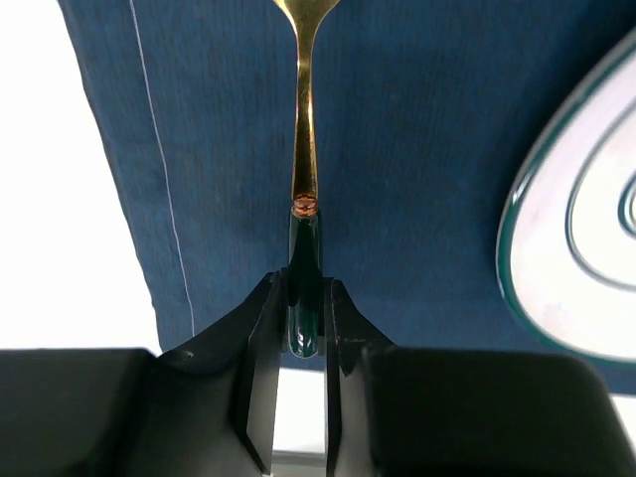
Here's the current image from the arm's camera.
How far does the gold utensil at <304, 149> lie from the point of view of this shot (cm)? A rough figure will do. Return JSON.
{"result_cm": 12}
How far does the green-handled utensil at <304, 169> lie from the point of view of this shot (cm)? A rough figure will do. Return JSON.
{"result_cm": 12}
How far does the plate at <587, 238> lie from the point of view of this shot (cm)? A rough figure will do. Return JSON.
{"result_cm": 15}
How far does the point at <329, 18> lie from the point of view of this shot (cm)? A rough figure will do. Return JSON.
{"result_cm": 11}
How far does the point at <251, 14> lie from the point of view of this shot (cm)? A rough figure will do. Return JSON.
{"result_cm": 11}
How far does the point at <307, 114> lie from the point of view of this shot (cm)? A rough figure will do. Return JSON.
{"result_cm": 12}
